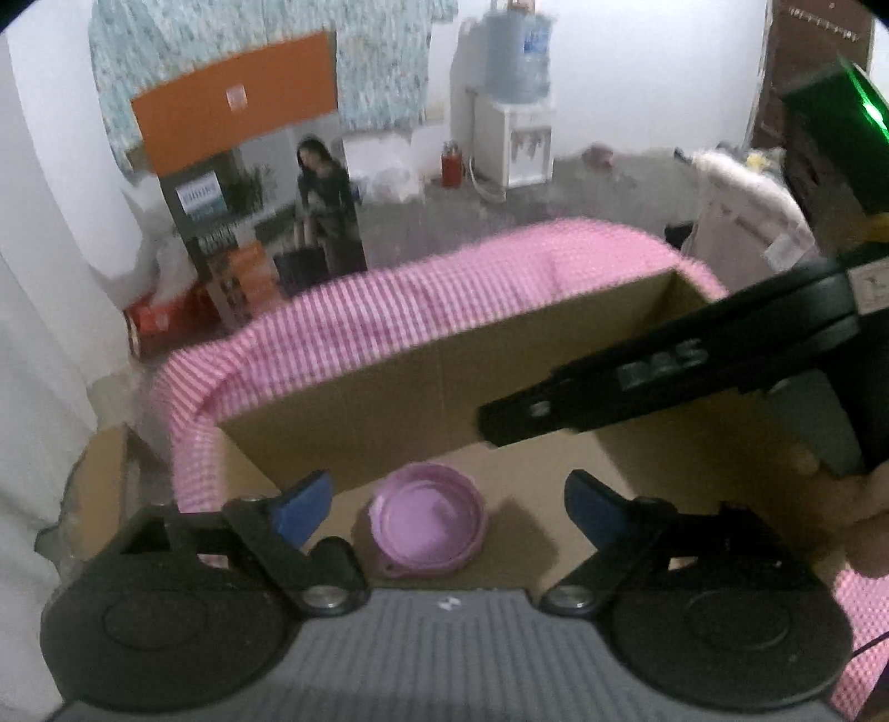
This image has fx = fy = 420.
will need to grip the pink bowl, how wide is it
Give it in millimeters.
72mm
If I drew a straight line from the pink checked cloth seen at (417, 300) to the open cardboard box seen at (445, 389), how long would it be (millimeters)?
141mm
farther from camera: the pink bowl or the poster stand?
the poster stand
Find which of the pink checked cloth and the open cardboard box lies farther from the camera.
the pink checked cloth
